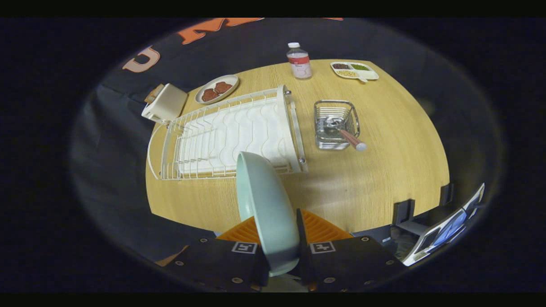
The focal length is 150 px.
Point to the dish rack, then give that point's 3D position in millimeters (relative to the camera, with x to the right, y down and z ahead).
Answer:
(227,135), at (-134, -63, 421)

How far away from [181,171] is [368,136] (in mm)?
581

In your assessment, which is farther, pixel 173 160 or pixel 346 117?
pixel 173 160

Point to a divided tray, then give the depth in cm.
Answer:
(354, 70), 36.0 cm

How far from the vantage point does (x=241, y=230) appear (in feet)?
0.323

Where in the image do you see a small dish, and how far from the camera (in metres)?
(216, 89), 0.505 metres

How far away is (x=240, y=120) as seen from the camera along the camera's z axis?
423mm

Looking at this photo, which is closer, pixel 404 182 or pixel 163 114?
pixel 404 182

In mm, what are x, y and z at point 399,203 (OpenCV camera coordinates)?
(277, 123, 215)

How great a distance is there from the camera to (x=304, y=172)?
0.323 m

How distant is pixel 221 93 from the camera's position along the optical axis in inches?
19.35

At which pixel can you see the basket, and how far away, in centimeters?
(335, 124), 31.2 centimeters

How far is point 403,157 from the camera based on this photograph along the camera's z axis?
10.09 inches

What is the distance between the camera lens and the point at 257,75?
0.482 metres

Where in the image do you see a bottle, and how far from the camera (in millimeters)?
(298, 61), 347 millimeters

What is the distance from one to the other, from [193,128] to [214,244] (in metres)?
0.517

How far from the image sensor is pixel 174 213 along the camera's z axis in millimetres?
407

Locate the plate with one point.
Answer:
[266,204]

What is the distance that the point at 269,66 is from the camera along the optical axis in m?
0.487

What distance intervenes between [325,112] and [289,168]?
0.570 ft

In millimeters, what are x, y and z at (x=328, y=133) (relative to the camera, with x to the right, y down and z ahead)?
(117, -50, 298)

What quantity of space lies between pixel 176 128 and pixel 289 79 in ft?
1.631

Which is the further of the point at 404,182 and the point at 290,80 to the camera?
the point at 290,80
